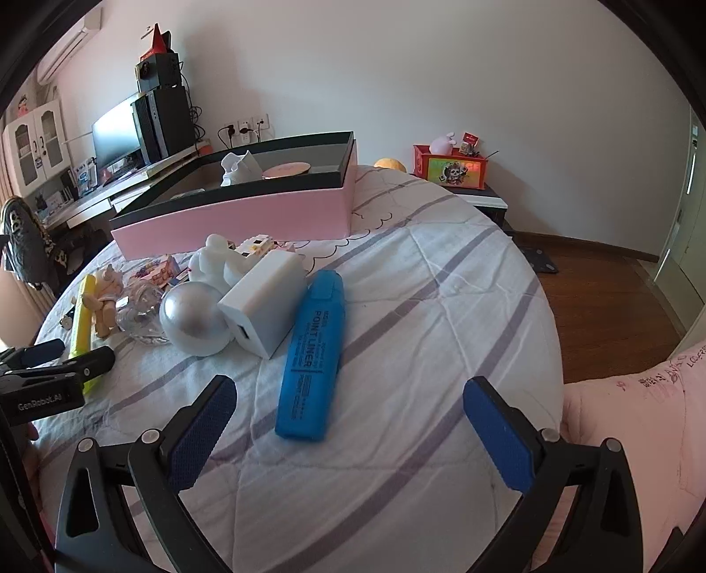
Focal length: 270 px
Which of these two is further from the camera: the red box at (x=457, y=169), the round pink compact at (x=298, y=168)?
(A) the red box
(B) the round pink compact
(A) the red box
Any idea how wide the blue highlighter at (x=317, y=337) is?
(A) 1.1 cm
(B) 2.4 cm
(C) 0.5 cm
(B) 2.4 cm
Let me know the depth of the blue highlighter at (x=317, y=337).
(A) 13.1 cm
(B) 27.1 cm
(A) 13.1 cm
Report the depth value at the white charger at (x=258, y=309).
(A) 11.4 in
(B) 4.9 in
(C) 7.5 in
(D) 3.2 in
(B) 4.9 in
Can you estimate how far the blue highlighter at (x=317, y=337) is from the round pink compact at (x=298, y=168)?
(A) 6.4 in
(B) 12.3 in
(A) 6.4 in
